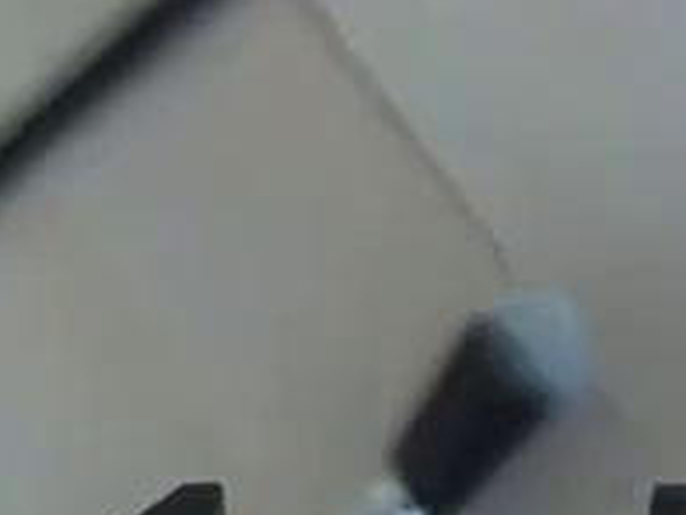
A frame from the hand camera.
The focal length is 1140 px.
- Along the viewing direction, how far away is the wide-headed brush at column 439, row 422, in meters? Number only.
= 0.133
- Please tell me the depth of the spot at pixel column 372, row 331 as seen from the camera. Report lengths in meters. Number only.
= 0.137
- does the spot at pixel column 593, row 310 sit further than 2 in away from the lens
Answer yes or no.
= Yes
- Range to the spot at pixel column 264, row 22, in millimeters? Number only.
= 143
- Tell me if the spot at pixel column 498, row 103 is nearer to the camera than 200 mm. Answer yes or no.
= Yes
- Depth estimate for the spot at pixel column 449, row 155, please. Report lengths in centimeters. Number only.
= 13.6
